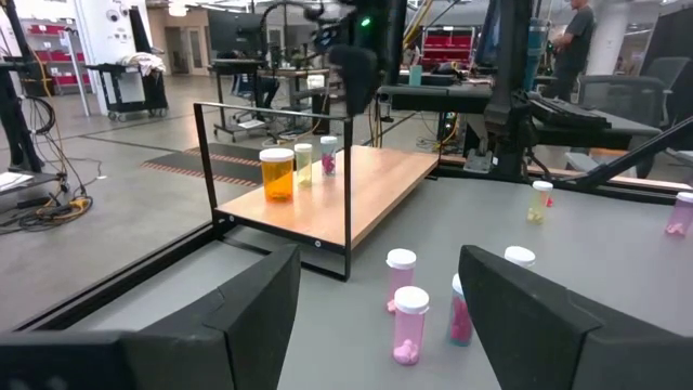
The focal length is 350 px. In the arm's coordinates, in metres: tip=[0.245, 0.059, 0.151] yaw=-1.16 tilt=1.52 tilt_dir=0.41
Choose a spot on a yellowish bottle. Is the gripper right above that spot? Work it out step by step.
Yellowish bottle: pixel (303, 161)
Spot straight below the gripper: below the picture
Offset right in the picture ≈ -0.079 m
Offset up in the picture ≈ 0.415 m
Picture right, in the arm's axes = (cos(yaw), sin(yaw)) = (cos(-1.16), sin(-1.16)) = (0.399, -0.917)
Picture up, in the arm's axes = (-sin(yaw), cos(yaw)) = (0.917, 0.399)
Move = offset right × picture right + offset up × picture up = -0.079 × (0.399, -0.917) + 0.415 × (0.917, 0.399) = (0.349, 0.238) m
New position = tip + move = (0.245, 0.059) + (0.349, 0.238) = (0.594, 0.297) m
Distance to move = √(0.349² + 0.238²) = 0.422 m
Lined up (within 0.02 m)? 0.422 ≥ 0.02, so no
